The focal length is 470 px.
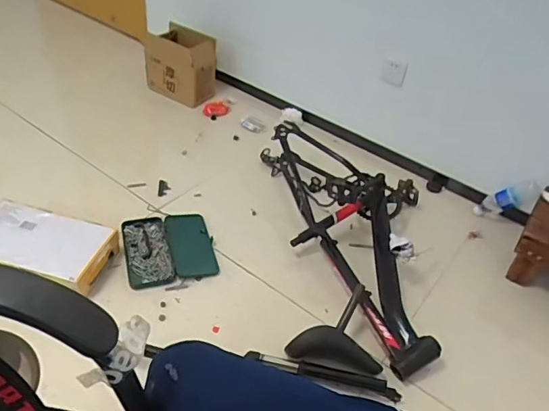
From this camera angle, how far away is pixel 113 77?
6.245 ft

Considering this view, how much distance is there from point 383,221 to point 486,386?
512 mm

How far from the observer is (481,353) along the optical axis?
1.216 metres

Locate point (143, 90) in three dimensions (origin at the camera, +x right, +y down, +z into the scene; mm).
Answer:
(-522, -460, 1882)

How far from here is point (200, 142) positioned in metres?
1.746

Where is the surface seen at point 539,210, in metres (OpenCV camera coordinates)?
(0.777, 0.015, 1.381)

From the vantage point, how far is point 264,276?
1.315 metres

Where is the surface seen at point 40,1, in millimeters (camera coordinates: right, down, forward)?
(-1187, -1037, 2390)

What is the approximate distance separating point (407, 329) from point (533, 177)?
2.551 ft

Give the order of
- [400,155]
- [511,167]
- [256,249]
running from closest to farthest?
1. [256,249]
2. [511,167]
3. [400,155]

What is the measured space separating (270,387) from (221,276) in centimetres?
75.5

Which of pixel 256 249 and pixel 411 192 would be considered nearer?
pixel 256 249

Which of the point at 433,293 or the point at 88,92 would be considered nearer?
the point at 433,293

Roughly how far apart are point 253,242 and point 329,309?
29.9 centimetres

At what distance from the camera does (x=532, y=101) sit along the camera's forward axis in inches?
49.47

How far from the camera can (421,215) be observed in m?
1.603

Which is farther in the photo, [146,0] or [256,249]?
[146,0]

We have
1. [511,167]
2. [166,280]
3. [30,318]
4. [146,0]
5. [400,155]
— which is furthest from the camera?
[146,0]

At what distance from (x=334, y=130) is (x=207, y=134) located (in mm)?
503

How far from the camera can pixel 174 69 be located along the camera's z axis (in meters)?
1.767

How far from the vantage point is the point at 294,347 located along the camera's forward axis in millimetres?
1087

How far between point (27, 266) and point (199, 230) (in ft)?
1.507

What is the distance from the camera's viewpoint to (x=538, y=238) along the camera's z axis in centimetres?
131.1
